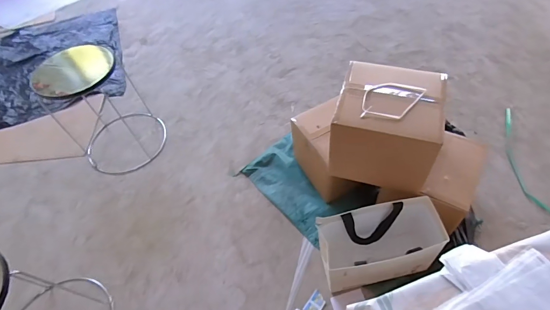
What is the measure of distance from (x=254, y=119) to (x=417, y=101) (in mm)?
889

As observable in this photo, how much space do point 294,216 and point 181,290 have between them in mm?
478

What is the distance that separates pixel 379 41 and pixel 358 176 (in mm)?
1353

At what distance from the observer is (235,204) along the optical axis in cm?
133.0

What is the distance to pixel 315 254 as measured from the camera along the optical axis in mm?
1181

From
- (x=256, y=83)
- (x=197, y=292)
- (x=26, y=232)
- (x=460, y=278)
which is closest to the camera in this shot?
(x=460, y=278)

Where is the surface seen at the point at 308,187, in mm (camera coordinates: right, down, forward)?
(143, 136, 1370)

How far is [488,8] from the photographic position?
1968mm

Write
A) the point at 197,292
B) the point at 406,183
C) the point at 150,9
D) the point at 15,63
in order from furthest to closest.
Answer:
the point at 150,9, the point at 15,63, the point at 197,292, the point at 406,183

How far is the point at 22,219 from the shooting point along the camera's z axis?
1414 mm

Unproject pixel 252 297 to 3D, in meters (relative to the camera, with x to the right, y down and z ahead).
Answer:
(-0.074, 0.487, 1.125)

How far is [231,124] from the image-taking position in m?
1.604

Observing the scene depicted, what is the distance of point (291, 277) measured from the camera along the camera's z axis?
1150mm

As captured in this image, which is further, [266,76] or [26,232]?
[266,76]

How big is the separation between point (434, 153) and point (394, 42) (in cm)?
143.0

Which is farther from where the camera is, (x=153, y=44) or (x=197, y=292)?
(x=153, y=44)

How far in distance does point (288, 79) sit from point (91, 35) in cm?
134.4

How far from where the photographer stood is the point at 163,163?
1.508 m

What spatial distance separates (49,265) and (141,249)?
1.155ft

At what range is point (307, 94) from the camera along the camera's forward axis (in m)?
1.676

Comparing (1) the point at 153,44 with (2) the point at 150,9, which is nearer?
(1) the point at 153,44

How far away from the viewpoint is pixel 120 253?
1.277 metres

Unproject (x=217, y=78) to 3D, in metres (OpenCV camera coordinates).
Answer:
(-0.309, -0.418, 1.833)
